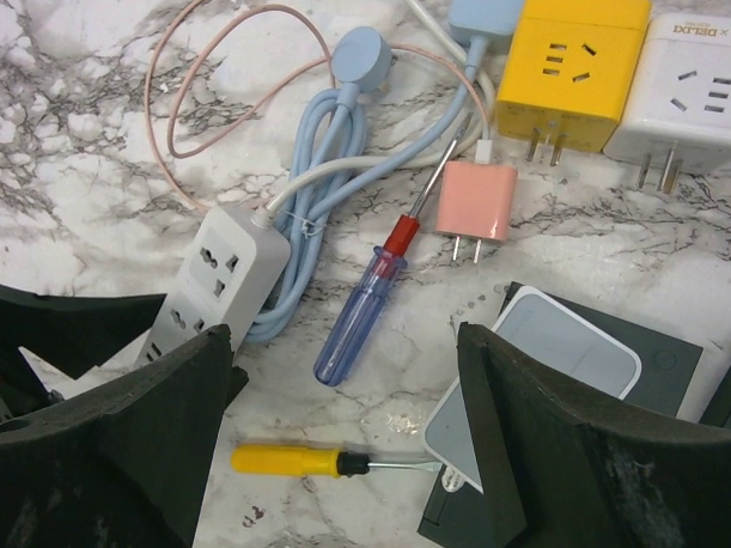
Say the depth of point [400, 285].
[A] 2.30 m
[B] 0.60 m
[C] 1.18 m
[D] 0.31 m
D
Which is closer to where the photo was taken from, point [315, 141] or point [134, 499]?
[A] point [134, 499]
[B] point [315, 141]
A
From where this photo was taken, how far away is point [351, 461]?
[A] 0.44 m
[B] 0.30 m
B
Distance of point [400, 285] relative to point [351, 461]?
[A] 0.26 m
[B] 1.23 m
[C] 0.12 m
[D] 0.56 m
C
